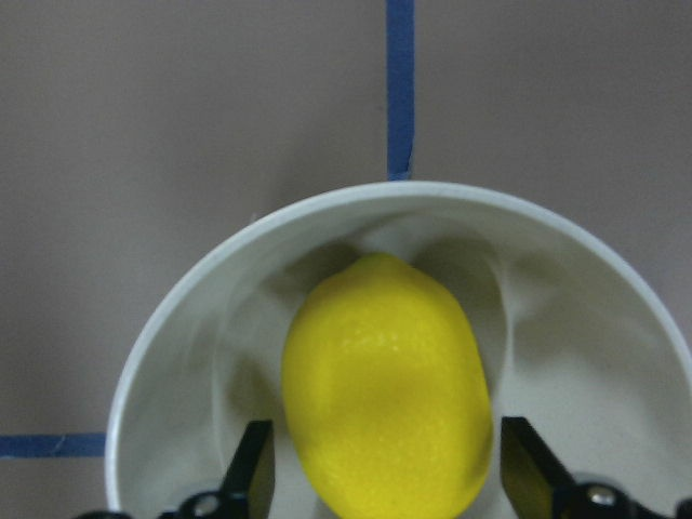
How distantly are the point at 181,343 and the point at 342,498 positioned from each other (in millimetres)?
65

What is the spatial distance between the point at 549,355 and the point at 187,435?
0.444 feet

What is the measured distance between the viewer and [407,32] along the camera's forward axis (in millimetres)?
179

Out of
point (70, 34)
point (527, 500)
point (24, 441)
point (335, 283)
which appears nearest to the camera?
point (527, 500)

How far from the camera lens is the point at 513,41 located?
179 mm

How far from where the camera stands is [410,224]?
7.18 inches

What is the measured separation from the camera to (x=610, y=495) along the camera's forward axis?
0.110 metres

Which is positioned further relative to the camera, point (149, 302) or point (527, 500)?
point (149, 302)

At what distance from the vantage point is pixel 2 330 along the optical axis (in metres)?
0.197

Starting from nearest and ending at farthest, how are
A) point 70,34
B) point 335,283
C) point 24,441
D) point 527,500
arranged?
point 527,500
point 335,283
point 70,34
point 24,441

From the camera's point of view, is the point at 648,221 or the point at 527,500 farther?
the point at 648,221

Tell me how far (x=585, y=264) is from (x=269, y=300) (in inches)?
4.51

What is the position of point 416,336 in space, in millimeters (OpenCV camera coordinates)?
(19, 21, 139)

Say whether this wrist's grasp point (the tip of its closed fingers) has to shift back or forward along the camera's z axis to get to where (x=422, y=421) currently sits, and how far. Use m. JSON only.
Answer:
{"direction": "back", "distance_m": 0.023}

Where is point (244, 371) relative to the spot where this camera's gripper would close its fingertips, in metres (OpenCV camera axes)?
(-0.051, -0.016, 0.029)

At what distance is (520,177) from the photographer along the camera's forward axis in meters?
0.187

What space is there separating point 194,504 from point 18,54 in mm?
170

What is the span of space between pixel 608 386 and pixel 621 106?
3.96 inches

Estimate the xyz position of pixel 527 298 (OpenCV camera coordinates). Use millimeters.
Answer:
(69, 15, 193)

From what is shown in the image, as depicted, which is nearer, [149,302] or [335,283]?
[335,283]

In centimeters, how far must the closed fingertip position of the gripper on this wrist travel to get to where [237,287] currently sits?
7.3

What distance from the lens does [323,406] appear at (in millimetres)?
140

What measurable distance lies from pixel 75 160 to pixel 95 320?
0.202 ft

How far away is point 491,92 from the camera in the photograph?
18.2 cm

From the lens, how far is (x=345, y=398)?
0.453ft

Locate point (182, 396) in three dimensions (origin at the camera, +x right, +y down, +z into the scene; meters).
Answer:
(-0.053, 0.043, 0.159)

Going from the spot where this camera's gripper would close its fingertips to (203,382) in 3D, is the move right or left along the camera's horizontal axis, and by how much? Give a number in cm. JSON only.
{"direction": "left", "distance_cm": 6.2}
